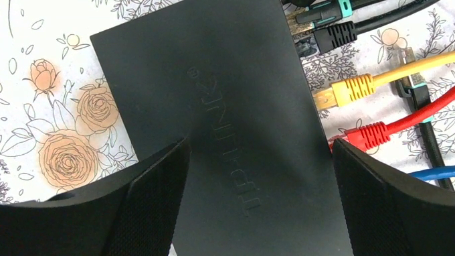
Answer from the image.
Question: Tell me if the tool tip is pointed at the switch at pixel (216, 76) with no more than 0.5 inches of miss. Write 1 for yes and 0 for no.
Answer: 0

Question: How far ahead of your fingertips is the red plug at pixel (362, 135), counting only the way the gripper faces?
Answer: Estimated 0.2 inches.

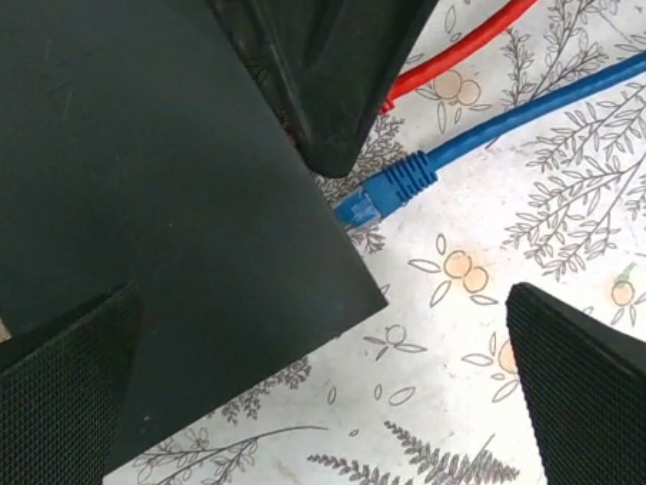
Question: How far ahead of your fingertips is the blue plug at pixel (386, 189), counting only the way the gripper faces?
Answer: Estimated 1.8 inches.

